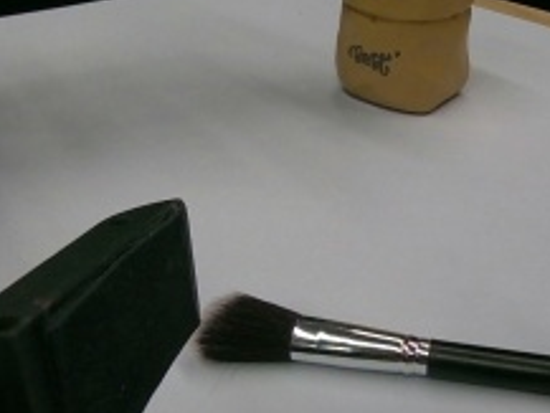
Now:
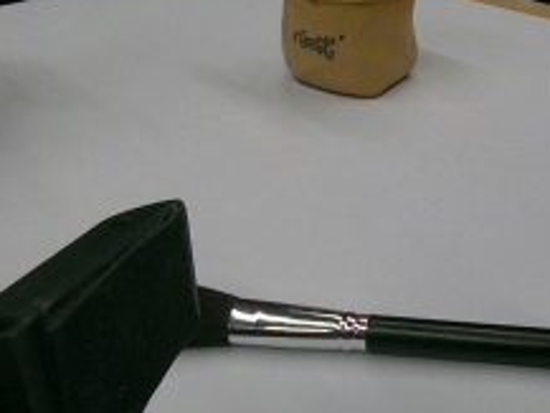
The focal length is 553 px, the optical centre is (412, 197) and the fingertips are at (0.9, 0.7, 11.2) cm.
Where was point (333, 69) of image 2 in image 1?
[386, 85]
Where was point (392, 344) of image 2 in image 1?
[453, 370]
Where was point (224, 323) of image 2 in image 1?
[286, 340]
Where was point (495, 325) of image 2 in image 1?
out of view
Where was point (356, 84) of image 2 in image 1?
[408, 100]
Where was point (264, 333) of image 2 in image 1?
[326, 352]
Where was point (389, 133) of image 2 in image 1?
[440, 150]
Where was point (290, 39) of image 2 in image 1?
[345, 53]
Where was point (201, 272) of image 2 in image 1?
[260, 285]
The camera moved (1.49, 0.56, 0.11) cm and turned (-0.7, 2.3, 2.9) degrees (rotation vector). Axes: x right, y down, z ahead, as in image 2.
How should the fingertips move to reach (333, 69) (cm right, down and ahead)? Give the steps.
Same point in image 1: (386, 85)
Lens distortion: small
Without the rotation = (386, 85) rotated by (0.7, -2.3, -2.9) degrees = (358, 80)
Disparity in x = 358 - 333 = 25 px
Pixels from centre = 358 - 412 = -54 px
Depth = (focal length × move right - pixels from centre × move ahead) / disparity = (553 × 1.49 - (-54) × 0.11) / 25 = (823.97 - (-5.94)) / 25 = 829.91 / 25 = 33.2 cm
Right of the camera = (x - centre x) × depth / focal length = (333 - 412) × 33.2 / 553 = -4.7 cm
Down from the camera = (y - centre y) × depth / focal length = (69 - 197) × 33.2 / 553 = -7.7 cm
From the fingertips = (right, down, depth) - fingertips = (-4.7, -7.7, 33.2) - (0.9, 0.7, 11.2) = (-5.6, -8.4, 22.0) cm
Would the fingertips close on that exact spot? no
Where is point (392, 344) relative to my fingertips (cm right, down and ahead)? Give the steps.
Same point in image 1: (453, 370)
Lens distortion: small
Without the rotation = (453, 370) rotated by (0.7, -2.3, -2.9) degrees = (439, 360)
Disparity in x = 439 - 392 = 47 px
Pixels from centre = 439 - 412 = 27 px
Depth = (focal length × move right - pixels from centre × move ahead) / disparity = (553 × 1.49 - 27 × 0.11) / 47 = (823.97 - 2.97) / 47 = 821 / 47 = 17.5 cm
Right of the camera = (x - centre x) × depth / focal length = (392 - 412) × 17.5 / 553 = -0.6 cm
Down from the camera = (y - centre y) × depth / focal length = (344 - 197) × 17.5 / 553 = 4.7 cm
From the fingertips = (right, down, depth) - fingertips = (-0.6, 4.7, 17.5) - (0.9, 0.7, 11.2) = (-1.5, 4.0, 6.3) cm
Would the fingertips close on that exact spot? no
